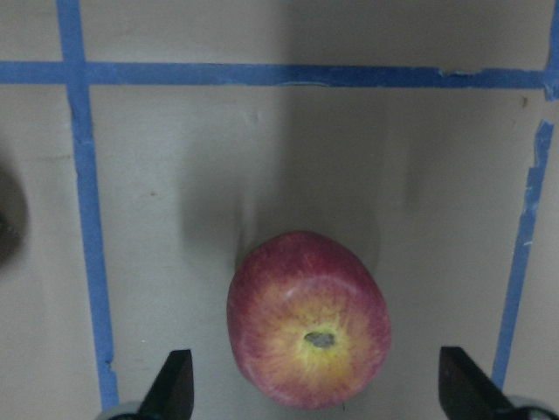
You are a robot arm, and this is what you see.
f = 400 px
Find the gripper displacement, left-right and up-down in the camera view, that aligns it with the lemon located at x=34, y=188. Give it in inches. I can't tell, because I don't see any lemon.
